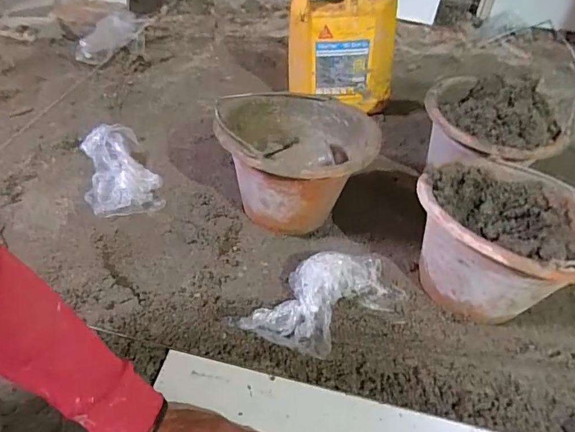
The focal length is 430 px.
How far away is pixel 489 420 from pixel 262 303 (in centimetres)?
31.4

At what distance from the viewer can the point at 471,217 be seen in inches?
25.39

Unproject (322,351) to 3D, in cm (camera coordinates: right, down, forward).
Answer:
(4.5, 17.5, 54.6)

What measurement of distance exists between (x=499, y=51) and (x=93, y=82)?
1.251 meters

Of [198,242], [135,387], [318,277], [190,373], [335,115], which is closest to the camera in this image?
[135,387]

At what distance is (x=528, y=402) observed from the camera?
1.784ft

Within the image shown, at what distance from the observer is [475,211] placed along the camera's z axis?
2.134 ft

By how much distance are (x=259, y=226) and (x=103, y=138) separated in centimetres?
38.1

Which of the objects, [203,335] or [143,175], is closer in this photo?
[203,335]

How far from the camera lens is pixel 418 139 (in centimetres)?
103.3

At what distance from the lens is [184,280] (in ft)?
2.091

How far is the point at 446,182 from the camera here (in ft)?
2.027

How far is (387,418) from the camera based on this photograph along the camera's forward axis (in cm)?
48.0

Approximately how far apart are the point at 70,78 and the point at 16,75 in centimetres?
12.5

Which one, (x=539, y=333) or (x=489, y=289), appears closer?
(x=489, y=289)

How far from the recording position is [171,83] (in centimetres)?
107.1

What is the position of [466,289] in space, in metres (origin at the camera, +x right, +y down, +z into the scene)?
(0.247, 0.103, 0.603)

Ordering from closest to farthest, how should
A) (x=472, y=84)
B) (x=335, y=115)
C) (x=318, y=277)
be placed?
(x=318, y=277)
(x=335, y=115)
(x=472, y=84)

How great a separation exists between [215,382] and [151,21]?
4.185 ft

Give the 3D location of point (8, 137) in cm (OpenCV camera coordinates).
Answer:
(-57.1, -16.1, 85.5)

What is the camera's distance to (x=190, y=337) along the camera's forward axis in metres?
0.543

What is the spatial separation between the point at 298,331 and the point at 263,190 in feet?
0.714

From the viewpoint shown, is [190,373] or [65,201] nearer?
[190,373]
